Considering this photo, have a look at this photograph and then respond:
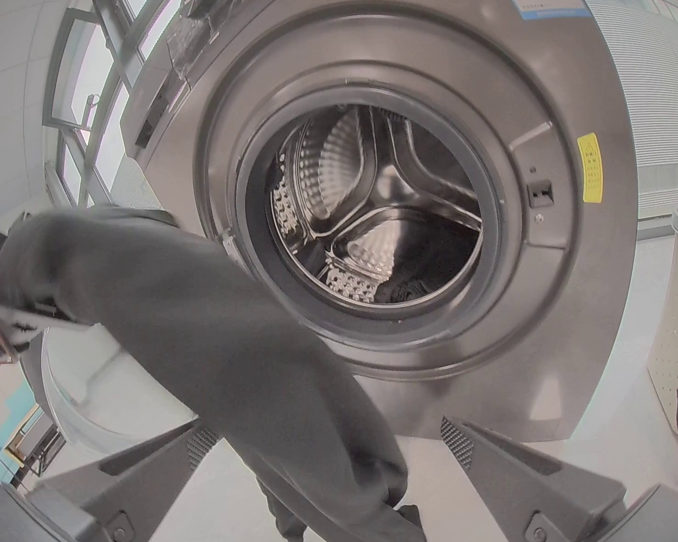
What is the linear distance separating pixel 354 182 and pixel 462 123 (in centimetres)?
37.1

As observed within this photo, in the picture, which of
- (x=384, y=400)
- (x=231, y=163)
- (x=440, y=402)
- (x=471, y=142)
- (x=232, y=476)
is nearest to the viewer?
(x=471, y=142)

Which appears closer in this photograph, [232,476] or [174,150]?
[174,150]

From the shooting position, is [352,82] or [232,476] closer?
[352,82]

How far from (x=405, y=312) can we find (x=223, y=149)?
33.7cm

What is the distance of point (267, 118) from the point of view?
217 mm

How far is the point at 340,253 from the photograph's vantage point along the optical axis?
0.641 meters

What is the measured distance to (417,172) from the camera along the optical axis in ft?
1.459

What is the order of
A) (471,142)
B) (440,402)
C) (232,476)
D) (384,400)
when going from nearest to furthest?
(471,142), (440,402), (384,400), (232,476)

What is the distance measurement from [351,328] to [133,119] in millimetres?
479

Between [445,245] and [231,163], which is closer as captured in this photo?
[231,163]

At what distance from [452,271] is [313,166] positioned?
1.276 ft

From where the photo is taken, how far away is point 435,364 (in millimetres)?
309

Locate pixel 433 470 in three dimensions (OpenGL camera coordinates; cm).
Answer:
(18.0, -35.6, -32.9)

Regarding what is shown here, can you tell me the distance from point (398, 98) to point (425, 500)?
545mm

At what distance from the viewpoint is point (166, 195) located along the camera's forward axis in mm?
329

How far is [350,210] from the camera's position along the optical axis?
55.0 centimetres

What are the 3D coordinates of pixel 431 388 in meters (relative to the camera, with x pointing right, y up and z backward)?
(0.141, -0.172, -0.318)

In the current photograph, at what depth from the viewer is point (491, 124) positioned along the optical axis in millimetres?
157

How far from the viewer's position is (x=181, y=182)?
301 mm

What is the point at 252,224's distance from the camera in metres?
0.318

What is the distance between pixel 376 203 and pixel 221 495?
0.833 metres

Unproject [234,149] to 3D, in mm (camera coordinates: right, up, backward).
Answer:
(-121, 148, -256)
